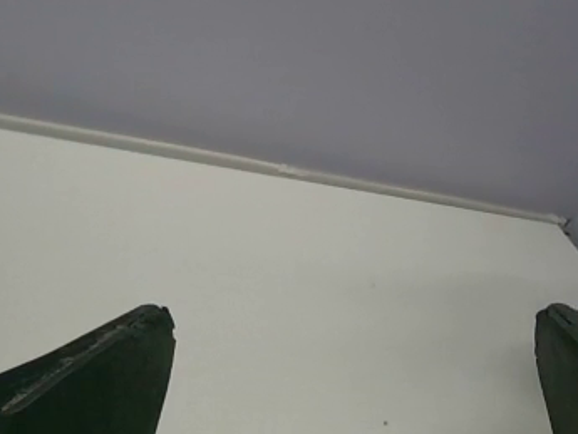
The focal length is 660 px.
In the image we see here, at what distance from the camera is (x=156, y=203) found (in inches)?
28.56

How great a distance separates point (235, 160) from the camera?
2.816 feet

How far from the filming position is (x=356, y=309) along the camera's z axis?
0.70 meters

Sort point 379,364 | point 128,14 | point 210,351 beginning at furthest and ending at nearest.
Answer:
point 128,14 > point 379,364 > point 210,351

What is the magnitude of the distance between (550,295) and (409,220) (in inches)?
8.91

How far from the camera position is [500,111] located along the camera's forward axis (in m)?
0.93

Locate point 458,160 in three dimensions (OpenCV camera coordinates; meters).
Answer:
(0.255, -0.086, 0.970)

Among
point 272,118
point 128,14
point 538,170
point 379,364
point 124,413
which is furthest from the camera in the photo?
point 538,170

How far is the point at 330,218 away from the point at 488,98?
11.72 inches

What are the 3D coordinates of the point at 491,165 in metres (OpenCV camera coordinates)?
(0.316, -0.082, 0.995)

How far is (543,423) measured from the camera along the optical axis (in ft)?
2.17

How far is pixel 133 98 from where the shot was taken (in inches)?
31.29

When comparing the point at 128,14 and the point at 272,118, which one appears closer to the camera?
the point at 128,14

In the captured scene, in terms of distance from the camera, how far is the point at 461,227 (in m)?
0.94

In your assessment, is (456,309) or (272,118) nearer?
(456,309)

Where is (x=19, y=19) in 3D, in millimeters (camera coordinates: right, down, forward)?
(-271, -200, 714)

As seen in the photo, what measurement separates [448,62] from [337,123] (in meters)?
0.17

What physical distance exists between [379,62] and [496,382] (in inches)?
16.57

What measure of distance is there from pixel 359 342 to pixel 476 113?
0.43m

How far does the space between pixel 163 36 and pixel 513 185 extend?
592mm

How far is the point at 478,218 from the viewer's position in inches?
38.91

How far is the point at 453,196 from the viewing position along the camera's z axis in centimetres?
100.9
